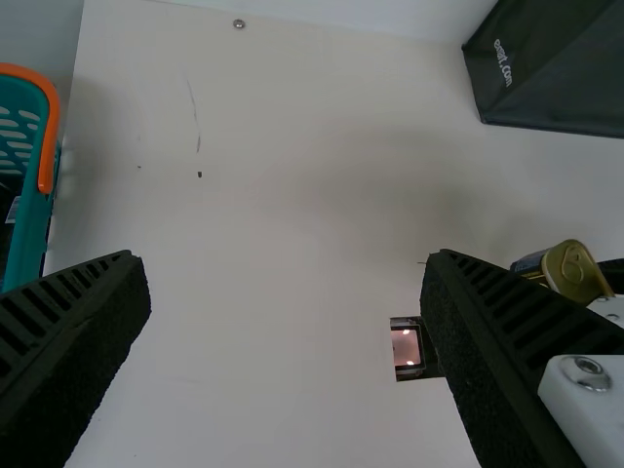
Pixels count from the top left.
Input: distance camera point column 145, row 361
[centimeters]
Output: 31.9
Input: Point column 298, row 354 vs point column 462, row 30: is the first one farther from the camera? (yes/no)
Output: no
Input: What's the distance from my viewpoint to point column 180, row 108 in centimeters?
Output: 40.6
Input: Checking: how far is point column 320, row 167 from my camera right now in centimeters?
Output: 42.2
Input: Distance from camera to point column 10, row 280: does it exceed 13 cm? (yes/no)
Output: yes
